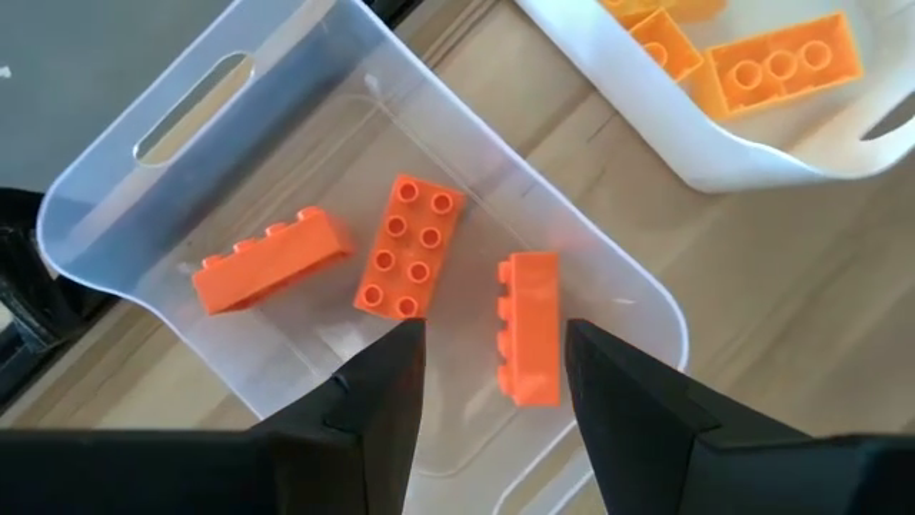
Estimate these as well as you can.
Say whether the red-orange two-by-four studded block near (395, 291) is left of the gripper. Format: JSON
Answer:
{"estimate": true}
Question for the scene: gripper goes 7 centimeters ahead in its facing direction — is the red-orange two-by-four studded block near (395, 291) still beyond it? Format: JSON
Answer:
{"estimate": true}
